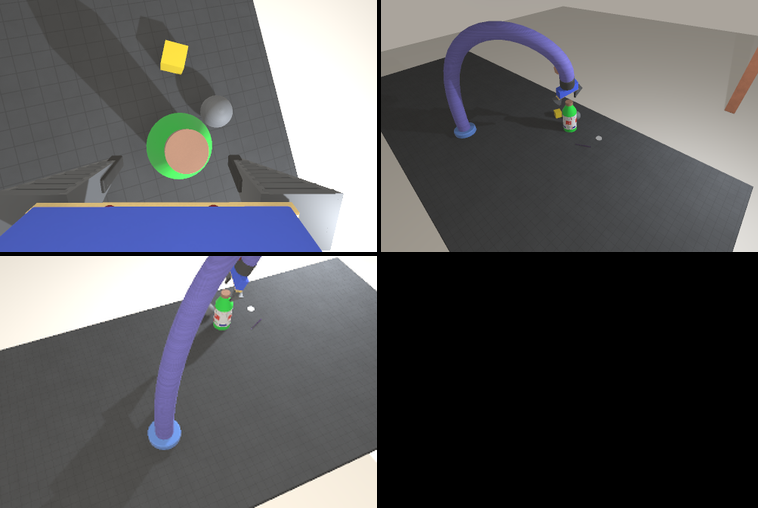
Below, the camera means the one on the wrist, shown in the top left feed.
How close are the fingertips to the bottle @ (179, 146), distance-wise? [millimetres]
12 mm.

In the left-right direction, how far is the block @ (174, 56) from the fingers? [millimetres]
12 mm to the left.

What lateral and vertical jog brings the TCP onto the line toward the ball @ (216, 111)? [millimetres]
41 mm to the right, 4 mm up.

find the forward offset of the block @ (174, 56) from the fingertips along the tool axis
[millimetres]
146 mm.

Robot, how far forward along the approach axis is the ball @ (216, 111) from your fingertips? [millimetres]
122 mm.

